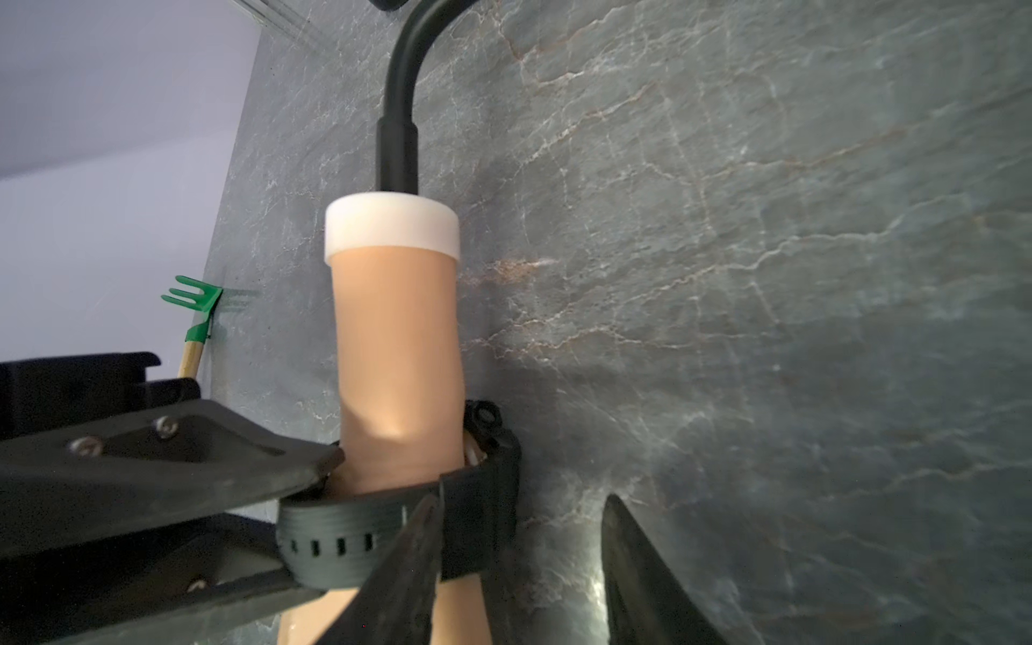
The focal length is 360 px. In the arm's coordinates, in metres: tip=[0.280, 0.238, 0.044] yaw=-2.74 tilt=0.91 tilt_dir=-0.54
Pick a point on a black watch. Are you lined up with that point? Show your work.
Black watch: at (335, 536)
Spot straight below the gripper: (585, 494)
Error right in the picture ≈ -0.039 m
Error up in the picture ≈ -0.004 m
Picture right, in the arm's axes = (cos(yaw), sin(yaw)) = (cos(-2.74), sin(-2.74)) = (-0.920, -0.391)
Picture up, in the arm's axes = (-sin(yaw), cos(yaw)) = (0.391, -0.920)
Move = error right × picture right + error up × picture up = -0.039 × (-0.920, -0.391) + (-0.004) × (0.391, -0.920) = (0.034, 0.019) m
Target = tip + move = (0.280, 0.238) + (0.034, 0.019) = (0.314, 0.257) m
Length of the move = √(0.034² + 0.019²) = 0.039 m
Lined up (within 0.02 m)? 0.039 ≥ 0.02, so no
